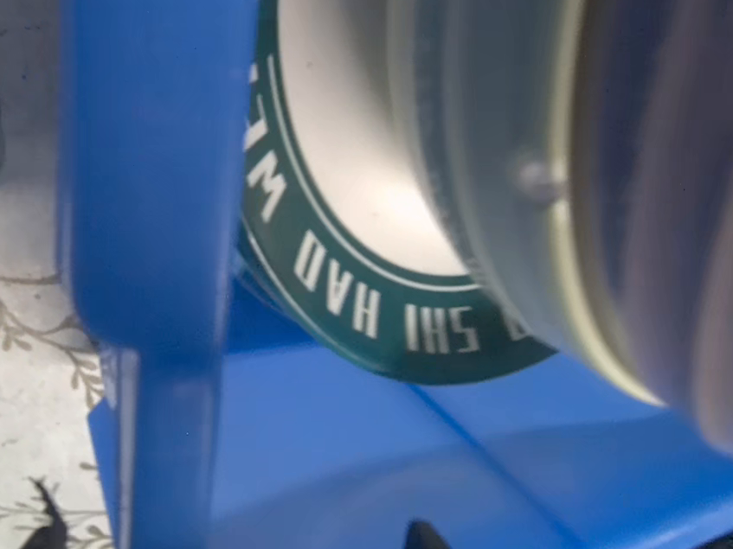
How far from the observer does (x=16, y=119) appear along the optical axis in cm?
12.9

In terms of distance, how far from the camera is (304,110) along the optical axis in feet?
0.420

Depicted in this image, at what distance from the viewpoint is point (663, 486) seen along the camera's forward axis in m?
0.181

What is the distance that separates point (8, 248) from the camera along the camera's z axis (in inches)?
5.47

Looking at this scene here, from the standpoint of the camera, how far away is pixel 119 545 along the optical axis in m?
0.079

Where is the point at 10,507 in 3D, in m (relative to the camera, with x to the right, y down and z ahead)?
(-0.111, 0.069, 0.167)

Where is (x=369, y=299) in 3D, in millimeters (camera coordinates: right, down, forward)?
(-1, 6, 159)

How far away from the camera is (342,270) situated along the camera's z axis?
0.496 feet

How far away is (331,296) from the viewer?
149mm

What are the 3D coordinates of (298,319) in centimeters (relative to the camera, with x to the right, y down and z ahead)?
(-1.7, 1.0, 14.0)

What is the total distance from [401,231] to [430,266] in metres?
0.016

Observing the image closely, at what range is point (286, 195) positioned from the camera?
0.132 meters

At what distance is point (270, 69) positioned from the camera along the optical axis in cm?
11.9
